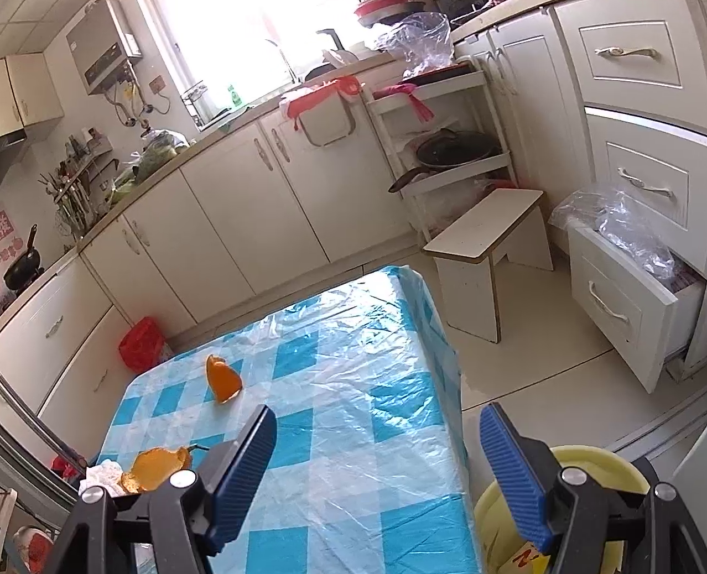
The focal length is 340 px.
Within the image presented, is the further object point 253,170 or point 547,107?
point 253,170

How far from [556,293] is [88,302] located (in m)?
1.894

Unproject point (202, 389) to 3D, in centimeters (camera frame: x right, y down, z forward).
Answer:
(-19.7, 12.7, 39.5)

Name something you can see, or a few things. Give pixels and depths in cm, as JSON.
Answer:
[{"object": "small peel", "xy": [224, 377], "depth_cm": 35.7}, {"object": "white stool", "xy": [489, 241], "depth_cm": 70.8}, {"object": "open drawer", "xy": [633, 297], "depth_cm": 41.9}, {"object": "yellow bin", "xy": [504, 531], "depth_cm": 34.6}]

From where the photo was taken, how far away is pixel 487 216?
81.1cm

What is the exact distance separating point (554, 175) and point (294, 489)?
87.6 cm

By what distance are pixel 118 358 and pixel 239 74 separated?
151.8 centimetres

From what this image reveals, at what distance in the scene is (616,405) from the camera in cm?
50.6

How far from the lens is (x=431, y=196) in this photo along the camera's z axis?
1031 mm

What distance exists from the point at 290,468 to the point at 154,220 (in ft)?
4.494

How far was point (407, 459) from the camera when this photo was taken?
0.206m

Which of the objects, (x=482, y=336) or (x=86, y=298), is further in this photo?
(x=86, y=298)

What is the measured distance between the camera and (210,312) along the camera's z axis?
150.1 cm

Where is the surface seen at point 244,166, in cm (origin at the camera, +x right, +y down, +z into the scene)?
(-41.1, -45.9, 118.1)

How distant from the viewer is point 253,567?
174 mm

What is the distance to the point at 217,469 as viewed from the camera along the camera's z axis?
0.254 feet

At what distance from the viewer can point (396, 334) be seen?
1.051 ft
